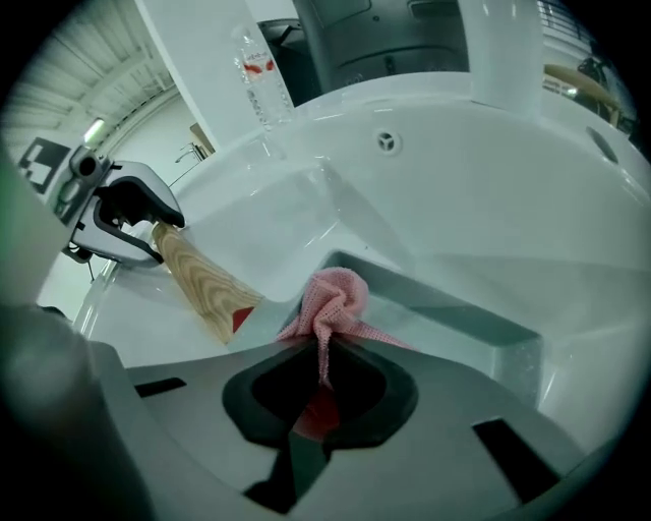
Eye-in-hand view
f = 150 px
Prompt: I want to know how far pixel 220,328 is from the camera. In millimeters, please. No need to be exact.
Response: 81 mm.

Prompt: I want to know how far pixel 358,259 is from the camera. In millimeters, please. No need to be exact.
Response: 115 mm.

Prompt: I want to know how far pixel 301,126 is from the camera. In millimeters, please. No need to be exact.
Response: 182 mm.

